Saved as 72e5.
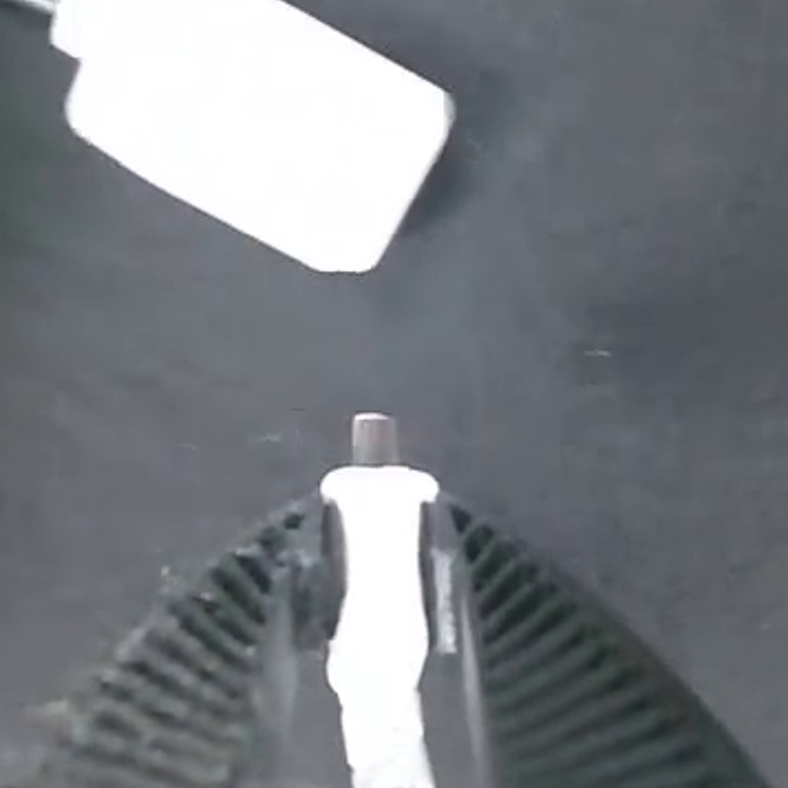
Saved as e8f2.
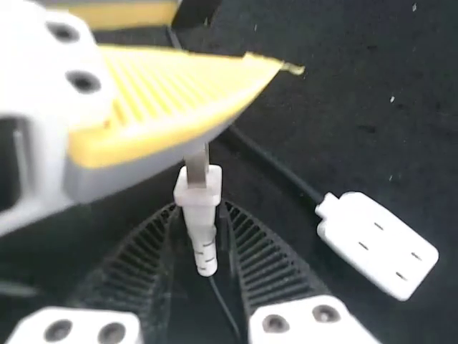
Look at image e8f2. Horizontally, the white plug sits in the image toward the right.
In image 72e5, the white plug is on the left.
